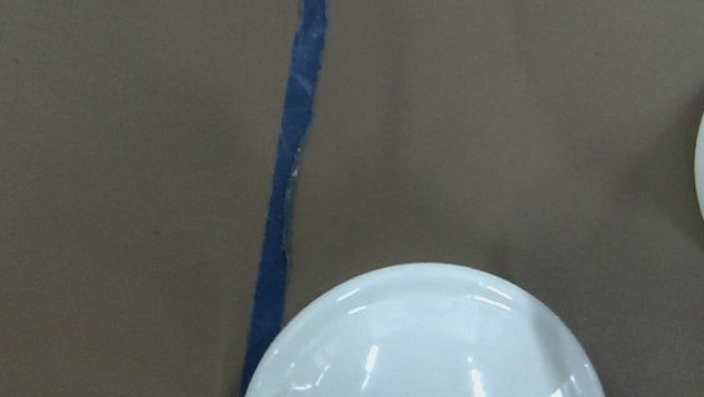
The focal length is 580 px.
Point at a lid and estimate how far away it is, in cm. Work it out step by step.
Pixel: (424, 362)
Endpoints: (264, 356), (587, 356)
Apparent span = 587 - 264 = 323 px
Physical span ~ 9.2 cm
Depth = focal length * physical span / apparent span = 580 * 9.2 / 323 = 16.5 cm
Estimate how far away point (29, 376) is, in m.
0.173
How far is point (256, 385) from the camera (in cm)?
16.3
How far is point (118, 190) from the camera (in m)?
0.174
